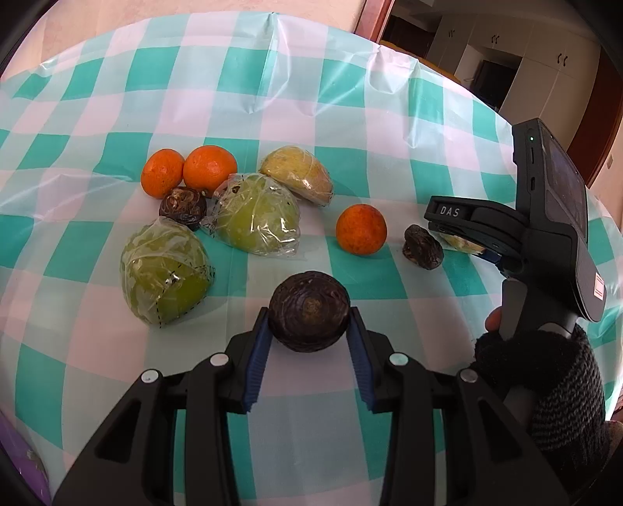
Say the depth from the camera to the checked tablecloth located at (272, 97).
The depth is 21.5 cm.

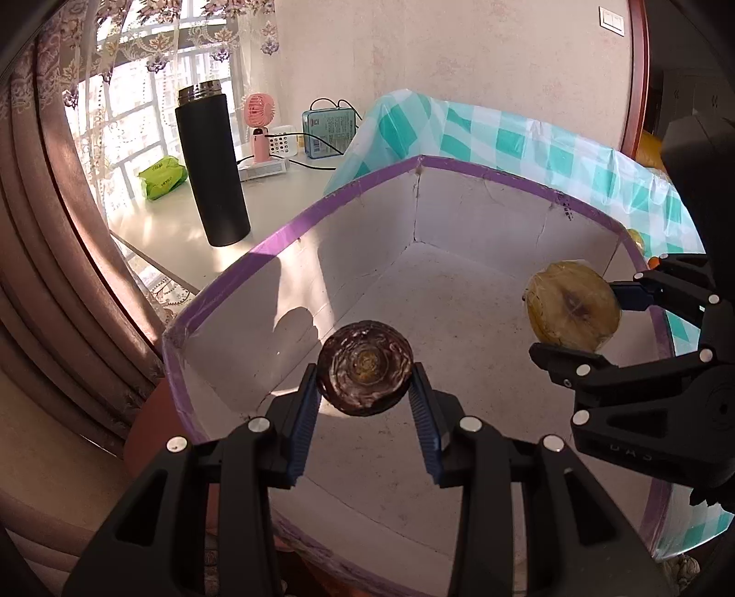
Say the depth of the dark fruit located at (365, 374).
The depth is 10.8 cm.

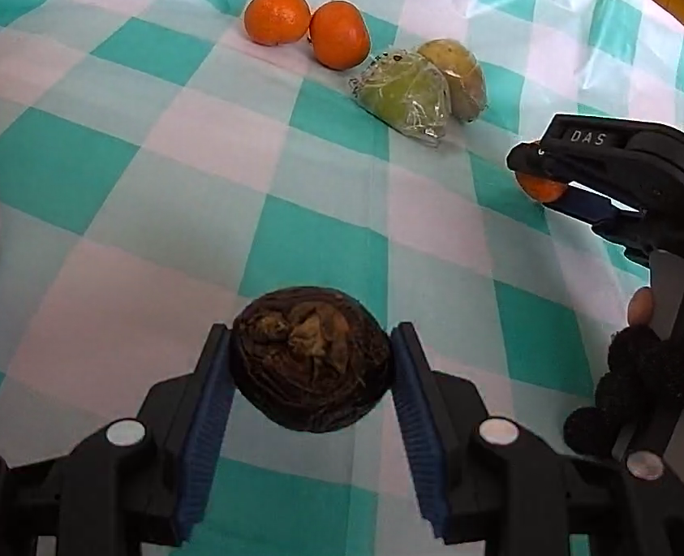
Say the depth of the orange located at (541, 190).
The depth is 27.9 cm.

